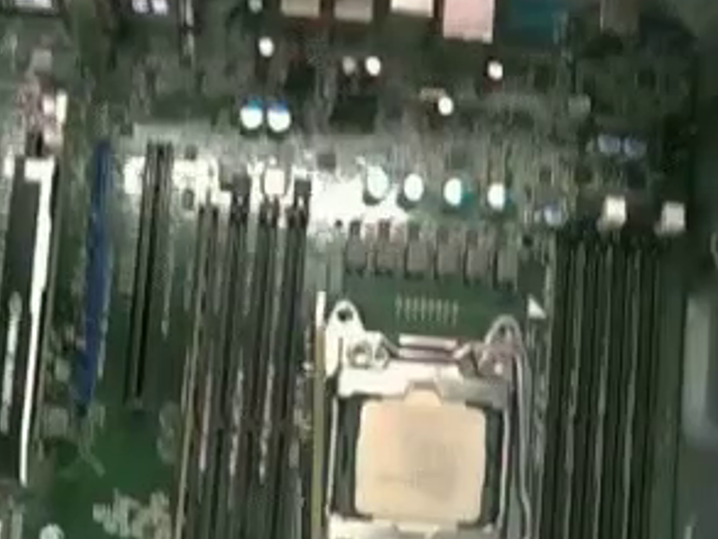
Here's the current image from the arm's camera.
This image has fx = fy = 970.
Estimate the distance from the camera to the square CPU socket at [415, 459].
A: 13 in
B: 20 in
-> A
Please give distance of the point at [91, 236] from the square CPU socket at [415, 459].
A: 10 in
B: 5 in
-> B
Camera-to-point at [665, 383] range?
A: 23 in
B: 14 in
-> B
